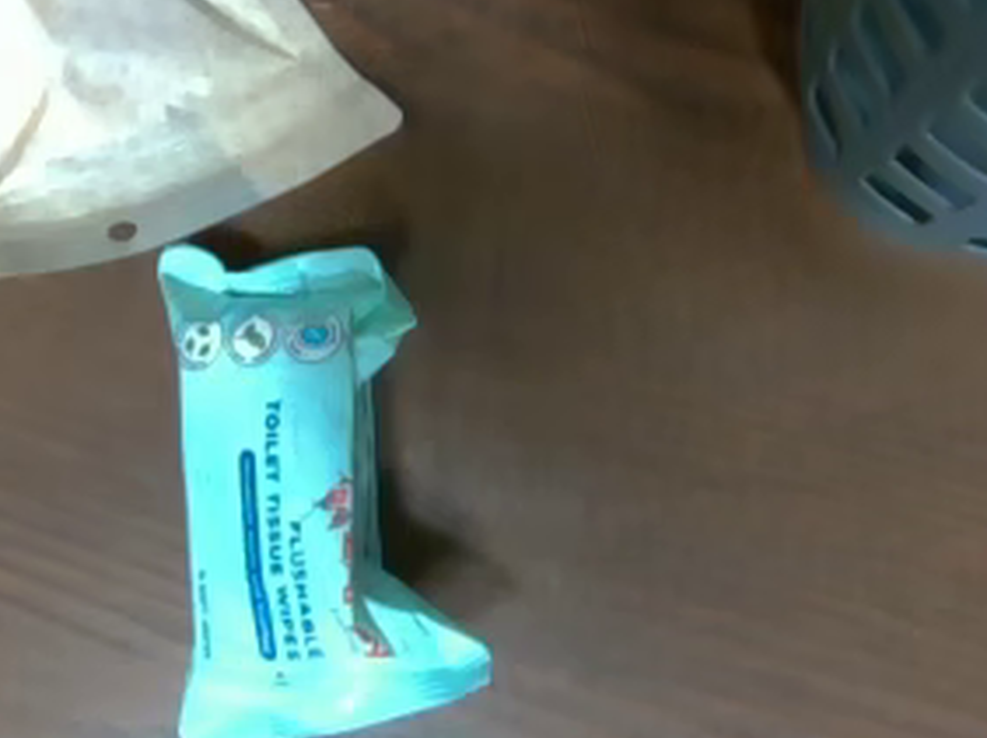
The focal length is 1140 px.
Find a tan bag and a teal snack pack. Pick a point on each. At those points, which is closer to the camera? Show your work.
Tan bag: pixel (92, 85), depth ≈ 30.0 cm
Teal snack pack: pixel (327, 655), depth ≈ 26.0 cm
Depths: 26.0 < 30.0
Closer: teal snack pack
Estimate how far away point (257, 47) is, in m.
0.324
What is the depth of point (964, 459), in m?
0.302
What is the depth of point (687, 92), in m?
0.322
